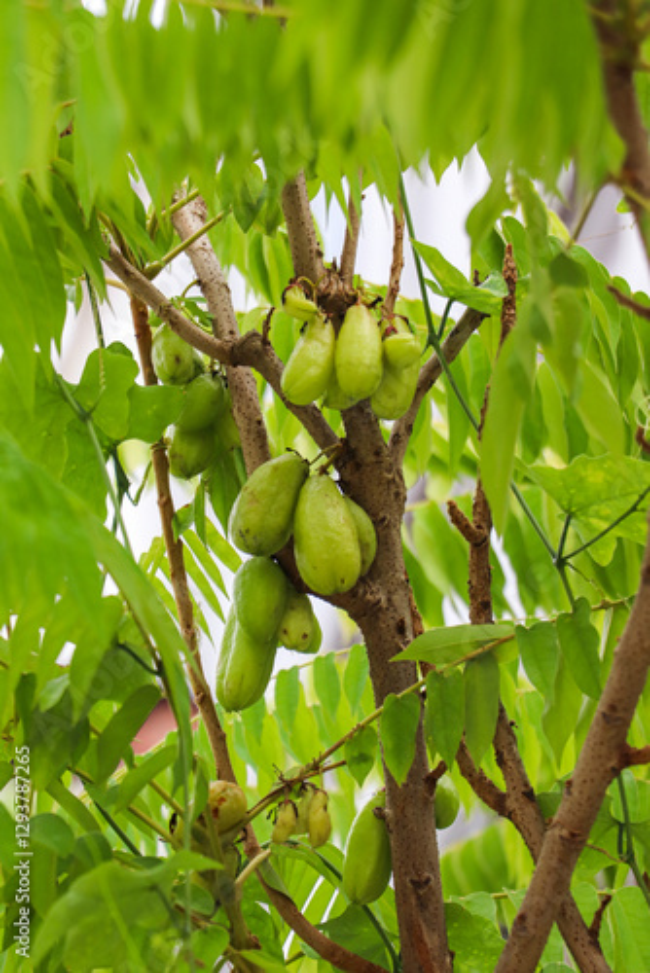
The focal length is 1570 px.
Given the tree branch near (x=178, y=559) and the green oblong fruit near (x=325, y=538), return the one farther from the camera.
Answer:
the tree branch
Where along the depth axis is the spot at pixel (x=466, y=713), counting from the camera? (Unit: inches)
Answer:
32.1in
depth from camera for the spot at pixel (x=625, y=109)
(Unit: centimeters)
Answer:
57.6cm
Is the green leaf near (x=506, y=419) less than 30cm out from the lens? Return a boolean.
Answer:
false
